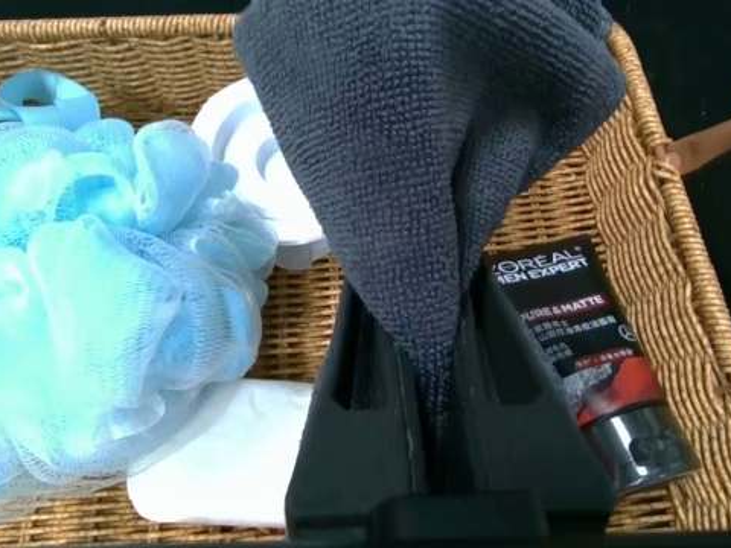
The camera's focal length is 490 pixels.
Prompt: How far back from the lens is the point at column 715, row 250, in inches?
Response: 11.3

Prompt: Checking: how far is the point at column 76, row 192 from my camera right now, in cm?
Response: 15.8

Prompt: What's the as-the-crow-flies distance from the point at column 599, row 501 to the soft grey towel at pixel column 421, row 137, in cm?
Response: 5.6

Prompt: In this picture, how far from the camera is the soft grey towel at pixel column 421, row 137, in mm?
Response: 76

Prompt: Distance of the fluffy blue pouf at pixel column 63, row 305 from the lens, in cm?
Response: 14.3

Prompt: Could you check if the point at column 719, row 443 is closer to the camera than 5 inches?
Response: no

